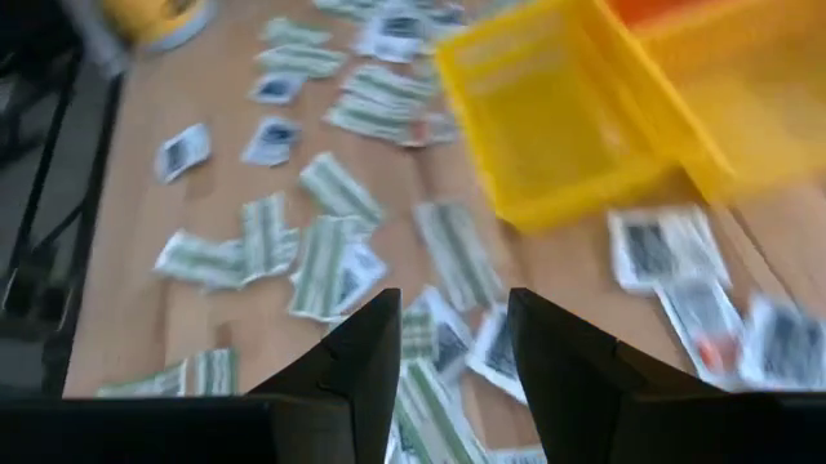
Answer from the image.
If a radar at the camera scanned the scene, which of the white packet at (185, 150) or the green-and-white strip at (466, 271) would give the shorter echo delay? The green-and-white strip.
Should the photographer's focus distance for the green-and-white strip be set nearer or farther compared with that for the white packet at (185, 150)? Nearer.
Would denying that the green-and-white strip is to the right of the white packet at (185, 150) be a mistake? Yes.
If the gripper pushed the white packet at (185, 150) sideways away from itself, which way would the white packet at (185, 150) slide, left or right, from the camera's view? Left.
